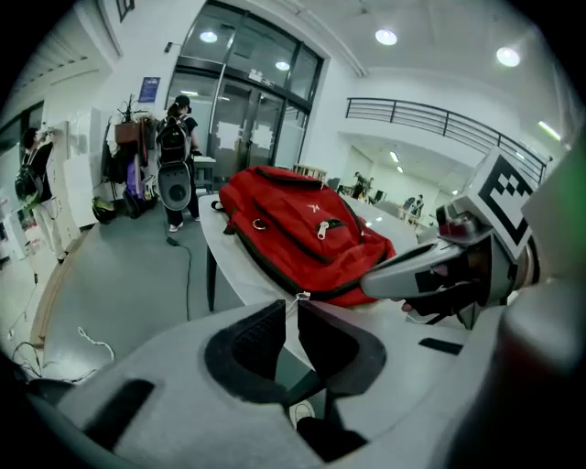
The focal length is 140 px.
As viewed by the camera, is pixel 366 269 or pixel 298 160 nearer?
pixel 366 269

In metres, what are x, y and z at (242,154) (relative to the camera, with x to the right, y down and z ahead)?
(-1.144, -1.838, 2.824)

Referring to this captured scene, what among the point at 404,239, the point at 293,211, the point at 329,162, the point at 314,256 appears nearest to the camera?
the point at 314,256

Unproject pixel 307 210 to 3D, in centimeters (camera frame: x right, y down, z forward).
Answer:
(3.0, -4.9, 27.6)

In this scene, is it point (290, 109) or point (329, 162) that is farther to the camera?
point (329, 162)

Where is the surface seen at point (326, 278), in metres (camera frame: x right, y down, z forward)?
(0.048, 0.061, 0.186)

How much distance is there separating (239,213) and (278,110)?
152.31 inches

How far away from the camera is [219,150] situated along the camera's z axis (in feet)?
8.04

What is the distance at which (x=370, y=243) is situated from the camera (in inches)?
13.00

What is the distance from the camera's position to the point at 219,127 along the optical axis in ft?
7.16

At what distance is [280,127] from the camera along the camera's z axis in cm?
298.7

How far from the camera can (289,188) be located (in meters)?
0.33

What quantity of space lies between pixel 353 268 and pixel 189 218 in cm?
220.0

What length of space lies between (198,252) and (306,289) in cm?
144.7

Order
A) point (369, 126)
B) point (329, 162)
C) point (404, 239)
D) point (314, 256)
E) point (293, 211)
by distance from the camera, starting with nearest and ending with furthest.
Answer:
point (314, 256)
point (293, 211)
point (404, 239)
point (369, 126)
point (329, 162)

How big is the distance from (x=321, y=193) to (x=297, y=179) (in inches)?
3.62

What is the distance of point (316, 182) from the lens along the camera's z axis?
368 millimetres

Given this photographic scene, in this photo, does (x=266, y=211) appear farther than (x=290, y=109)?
No

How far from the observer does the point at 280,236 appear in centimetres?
26.1

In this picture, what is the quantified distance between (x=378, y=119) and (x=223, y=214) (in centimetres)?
500.3

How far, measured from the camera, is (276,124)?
289.1cm

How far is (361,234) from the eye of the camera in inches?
13.57

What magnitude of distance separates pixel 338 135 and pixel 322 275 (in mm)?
5225
